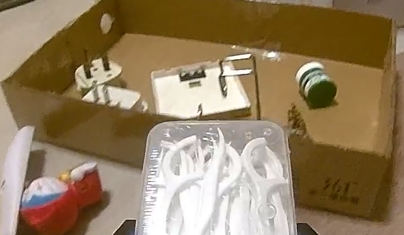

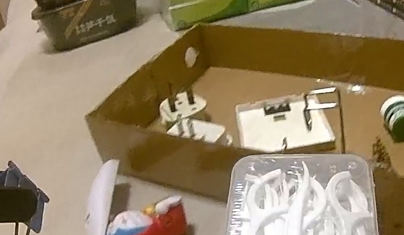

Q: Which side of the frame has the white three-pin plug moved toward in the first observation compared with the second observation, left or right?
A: Left
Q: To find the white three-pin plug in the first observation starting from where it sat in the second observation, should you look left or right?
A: Left
